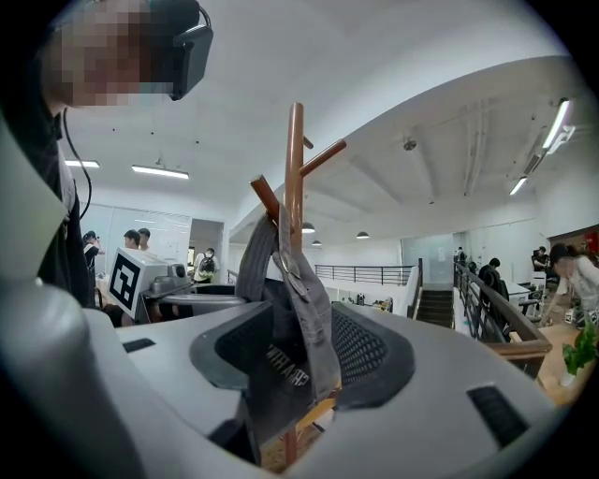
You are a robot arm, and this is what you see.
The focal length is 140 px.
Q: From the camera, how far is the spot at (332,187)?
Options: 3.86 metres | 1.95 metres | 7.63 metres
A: 3.86 metres
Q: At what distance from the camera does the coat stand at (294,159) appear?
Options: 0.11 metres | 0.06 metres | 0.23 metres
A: 0.23 metres
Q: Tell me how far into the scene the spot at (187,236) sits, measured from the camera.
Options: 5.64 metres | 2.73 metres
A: 2.73 metres
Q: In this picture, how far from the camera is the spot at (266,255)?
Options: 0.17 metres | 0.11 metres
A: 0.17 metres
